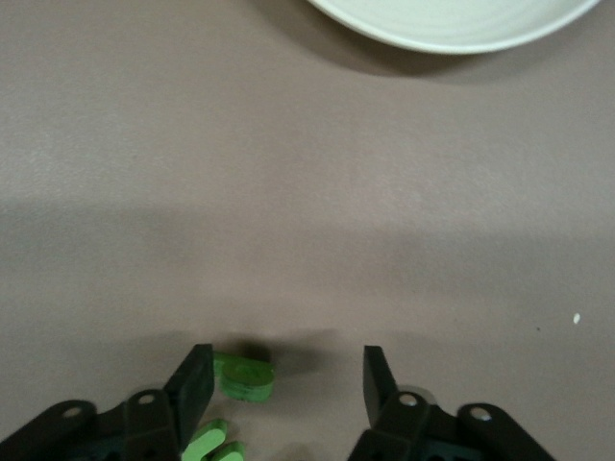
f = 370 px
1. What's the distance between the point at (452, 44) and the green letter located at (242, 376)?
Close to 0.164 metres.
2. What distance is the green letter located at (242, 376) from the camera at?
0.160 metres from the camera.
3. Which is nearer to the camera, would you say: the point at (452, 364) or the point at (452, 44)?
The point at (452, 44), I think.
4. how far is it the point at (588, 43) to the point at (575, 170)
~0.063 metres
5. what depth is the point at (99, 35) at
The depth is 0.159 metres.
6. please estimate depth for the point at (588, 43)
The depth is 0.185 metres.
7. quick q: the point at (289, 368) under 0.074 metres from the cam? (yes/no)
no
